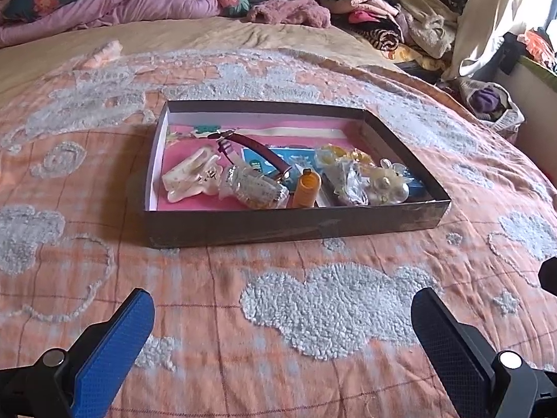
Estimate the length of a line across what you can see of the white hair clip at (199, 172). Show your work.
Actual size ~ 6.1 cm
Opposite edges: (161, 180), (223, 168)
Size in the image = sqrt((223 - 161)**2 + (180 - 168)**2) = 63 px
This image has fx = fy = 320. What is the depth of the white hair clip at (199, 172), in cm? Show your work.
Distance = focal length * actual size / size in the image = 320 * 6.1 / 63 = 31.0 cm
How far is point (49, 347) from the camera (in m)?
0.164
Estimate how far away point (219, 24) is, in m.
1.169
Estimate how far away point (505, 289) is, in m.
0.264
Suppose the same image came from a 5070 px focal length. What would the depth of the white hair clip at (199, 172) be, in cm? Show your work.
Distance = focal length * actual size / size in the image = 5070 * 6.1 / 63 = 490.9 cm
